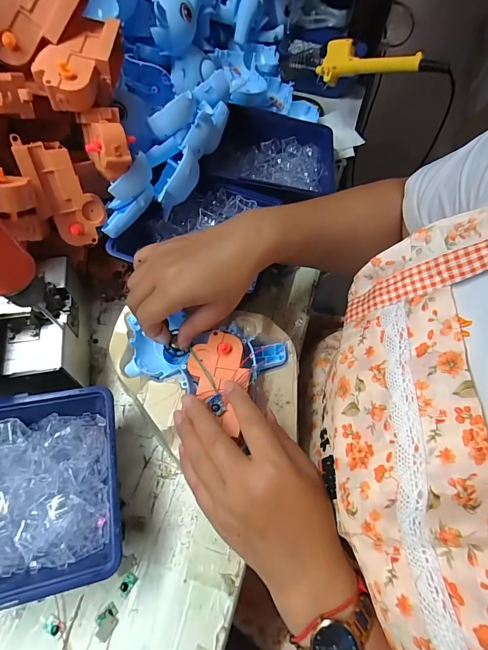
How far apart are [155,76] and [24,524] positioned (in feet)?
1.546

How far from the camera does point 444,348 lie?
208mm

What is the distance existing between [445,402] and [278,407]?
0.505 ft

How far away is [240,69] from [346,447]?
588 mm

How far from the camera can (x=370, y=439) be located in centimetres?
22.4

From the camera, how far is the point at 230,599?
11.22 inches

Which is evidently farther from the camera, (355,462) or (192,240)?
(192,240)

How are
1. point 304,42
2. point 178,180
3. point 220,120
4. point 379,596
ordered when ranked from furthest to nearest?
point 304,42, point 220,120, point 178,180, point 379,596

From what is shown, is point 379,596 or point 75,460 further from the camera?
point 75,460

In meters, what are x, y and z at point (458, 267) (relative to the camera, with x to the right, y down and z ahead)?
(0.136, -0.036, 0.219)

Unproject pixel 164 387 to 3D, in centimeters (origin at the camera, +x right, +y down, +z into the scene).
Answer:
(-7.2, 5.7, 31.3)

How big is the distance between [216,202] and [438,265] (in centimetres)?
27.0

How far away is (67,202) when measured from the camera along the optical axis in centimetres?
32.5

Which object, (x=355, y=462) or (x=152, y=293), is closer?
(x=355, y=462)

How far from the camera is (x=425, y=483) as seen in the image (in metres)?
0.185

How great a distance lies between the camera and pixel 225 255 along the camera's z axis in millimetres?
280

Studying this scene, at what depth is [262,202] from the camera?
41.2cm

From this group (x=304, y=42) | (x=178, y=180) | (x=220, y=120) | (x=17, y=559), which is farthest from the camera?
(x=304, y=42)

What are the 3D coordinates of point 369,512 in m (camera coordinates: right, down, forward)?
(0.073, 0.109, 0.202)

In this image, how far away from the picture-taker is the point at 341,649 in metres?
0.206

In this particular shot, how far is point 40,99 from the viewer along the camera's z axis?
309 millimetres

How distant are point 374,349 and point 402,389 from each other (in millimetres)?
37
